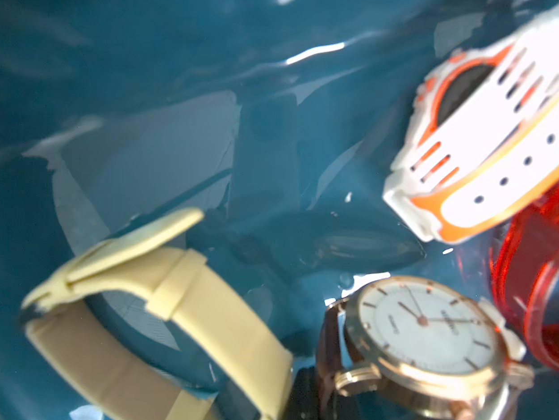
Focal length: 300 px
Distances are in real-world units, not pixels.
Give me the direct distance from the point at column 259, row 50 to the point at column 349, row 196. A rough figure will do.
0.04 meters
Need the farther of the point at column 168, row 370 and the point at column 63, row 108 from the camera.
the point at column 168, row 370
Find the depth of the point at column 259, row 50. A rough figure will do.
0.08 meters
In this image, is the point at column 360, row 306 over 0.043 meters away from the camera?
yes
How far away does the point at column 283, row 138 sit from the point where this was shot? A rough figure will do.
0.08 meters
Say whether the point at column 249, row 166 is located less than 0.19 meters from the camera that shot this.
yes
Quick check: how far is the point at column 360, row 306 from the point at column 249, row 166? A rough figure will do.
0.05 meters
